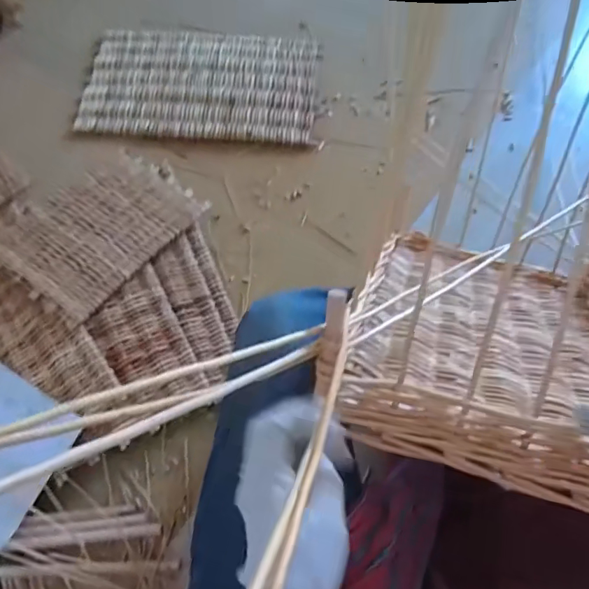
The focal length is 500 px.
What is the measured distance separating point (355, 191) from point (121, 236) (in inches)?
18.53

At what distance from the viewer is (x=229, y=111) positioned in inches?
42.80

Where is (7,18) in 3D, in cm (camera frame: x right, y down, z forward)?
(-73.2, -70.3, 127.0)

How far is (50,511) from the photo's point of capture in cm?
76.4

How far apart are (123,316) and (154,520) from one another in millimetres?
336

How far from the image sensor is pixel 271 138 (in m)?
1.069

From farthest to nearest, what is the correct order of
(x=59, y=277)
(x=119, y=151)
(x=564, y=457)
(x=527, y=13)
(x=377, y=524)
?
(x=527, y=13) → (x=119, y=151) → (x=59, y=277) → (x=377, y=524) → (x=564, y=457)

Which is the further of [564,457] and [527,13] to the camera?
[527,13]

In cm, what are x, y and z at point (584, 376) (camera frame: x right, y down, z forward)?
(32.8, 9.3, 56.4)

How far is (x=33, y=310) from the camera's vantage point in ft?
2.762

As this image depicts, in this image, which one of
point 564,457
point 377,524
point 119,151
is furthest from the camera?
point 119,151

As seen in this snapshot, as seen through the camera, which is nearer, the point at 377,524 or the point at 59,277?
the point at 377,524

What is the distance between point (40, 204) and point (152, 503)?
22.76 inches

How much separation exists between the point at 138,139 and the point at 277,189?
320 millimetres

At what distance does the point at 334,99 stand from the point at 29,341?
0.792m

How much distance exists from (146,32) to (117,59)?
0.313 ft

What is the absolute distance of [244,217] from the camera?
1.010m

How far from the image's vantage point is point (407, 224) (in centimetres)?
97.1

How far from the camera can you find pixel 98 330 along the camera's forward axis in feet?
2.766

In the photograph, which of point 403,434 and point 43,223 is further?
point 43,223

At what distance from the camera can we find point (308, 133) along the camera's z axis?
1.073 meters

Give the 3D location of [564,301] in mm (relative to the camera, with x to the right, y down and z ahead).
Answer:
(426, 11, 787)

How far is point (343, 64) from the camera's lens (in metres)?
1.202
